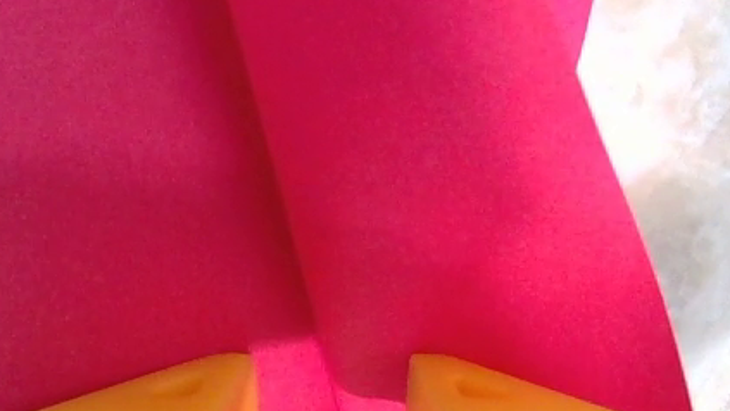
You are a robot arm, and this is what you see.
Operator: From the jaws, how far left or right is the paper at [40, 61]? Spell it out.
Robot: Left three centimetres
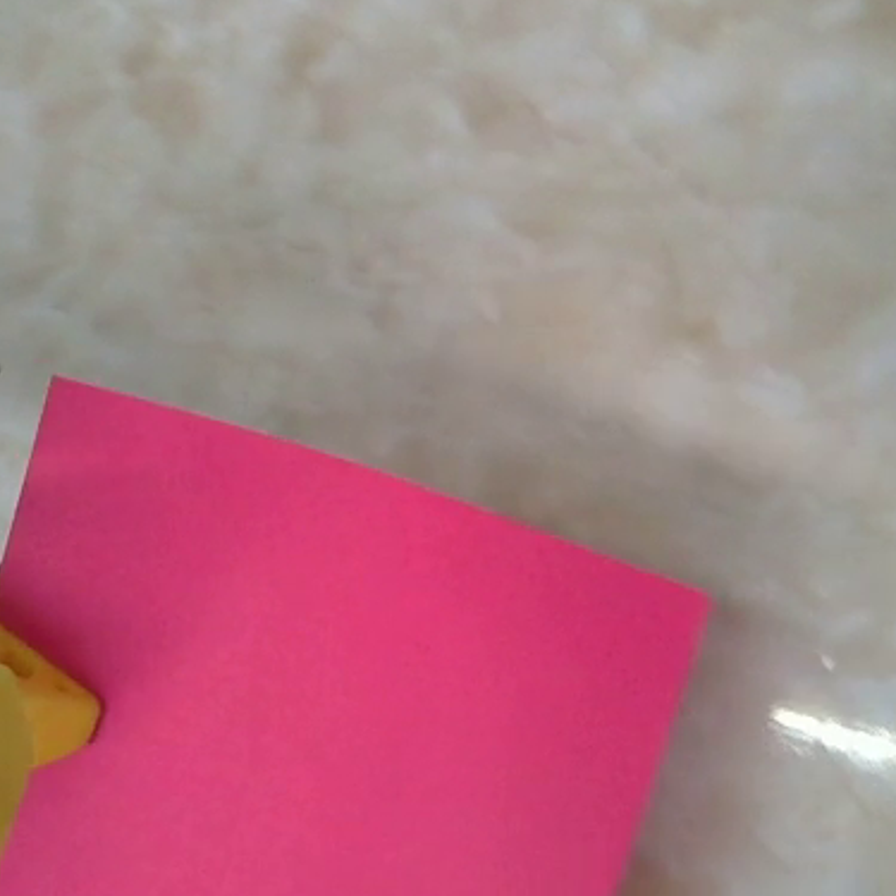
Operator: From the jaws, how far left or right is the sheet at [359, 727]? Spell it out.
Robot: Left three centimetres
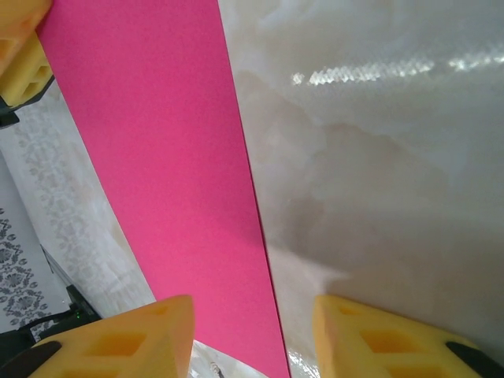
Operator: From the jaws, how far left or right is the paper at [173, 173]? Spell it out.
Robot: Left three centimetres
